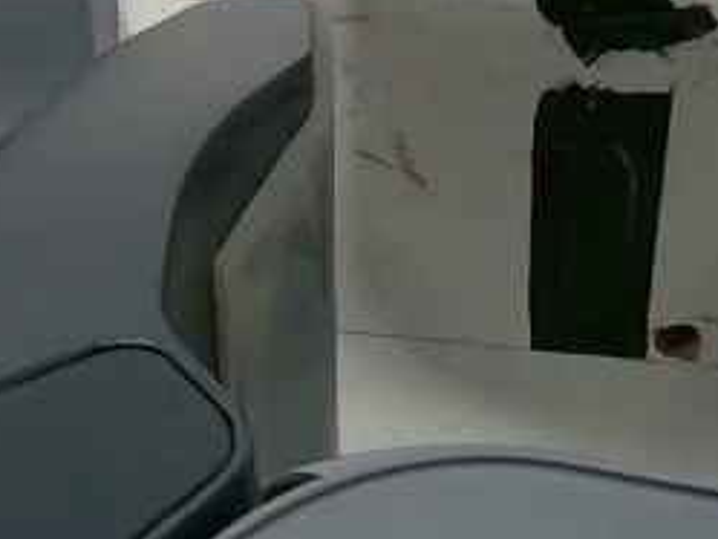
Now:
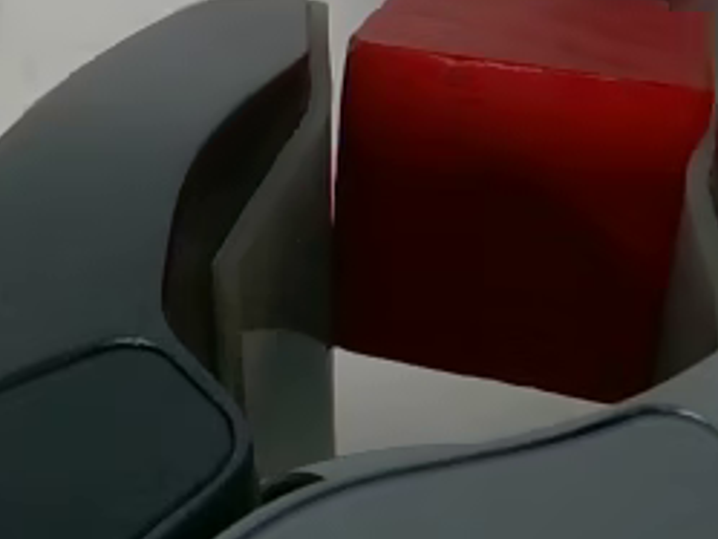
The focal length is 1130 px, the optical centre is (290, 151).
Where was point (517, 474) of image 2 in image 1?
on the gripper
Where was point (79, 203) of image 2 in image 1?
on the gripper
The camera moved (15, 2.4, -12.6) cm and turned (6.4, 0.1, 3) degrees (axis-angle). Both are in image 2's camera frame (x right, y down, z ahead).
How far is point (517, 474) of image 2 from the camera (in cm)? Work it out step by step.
In image 1: it moves with the camera, so can't triangulate
Depth by eye ≈ 6.3 cm
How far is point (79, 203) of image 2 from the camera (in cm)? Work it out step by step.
In image 1: it moves with the camera, so can't triangulate
Depth by eye ≈ 8.9 cm
